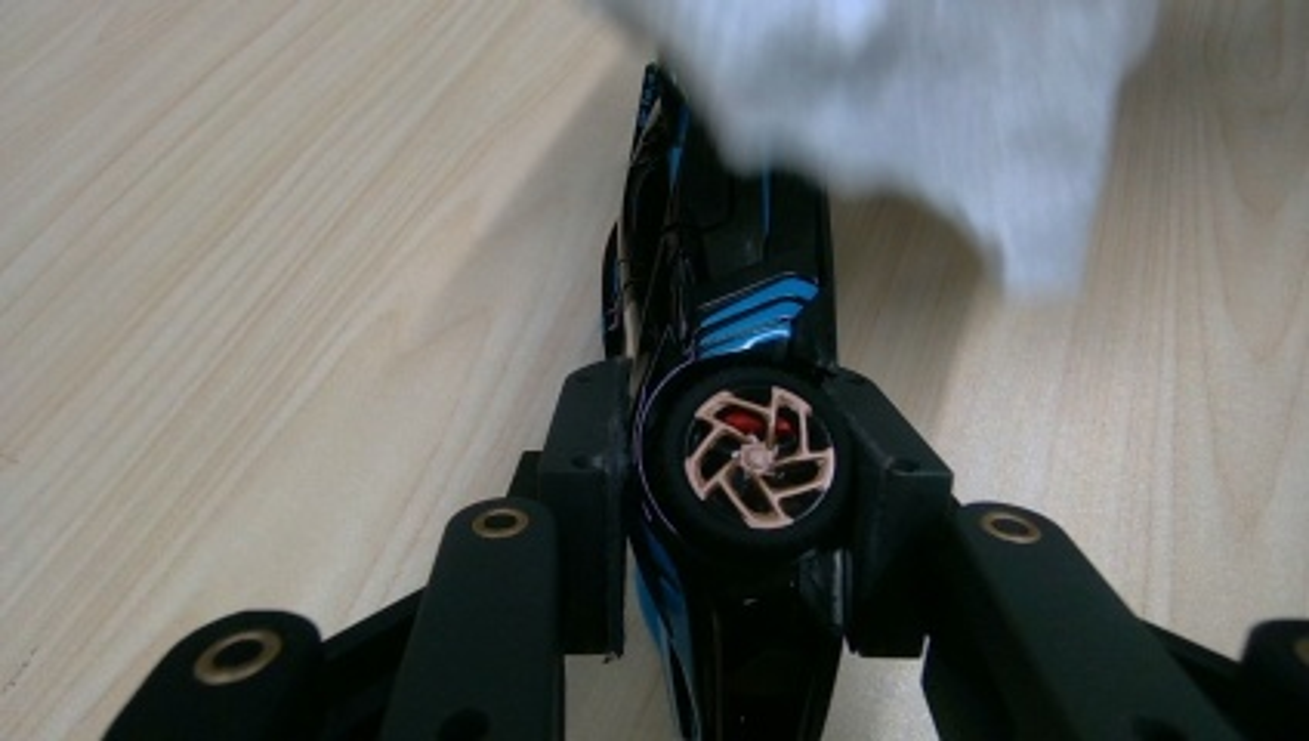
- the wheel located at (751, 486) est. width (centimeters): 2.3
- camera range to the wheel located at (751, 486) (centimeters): 7.9
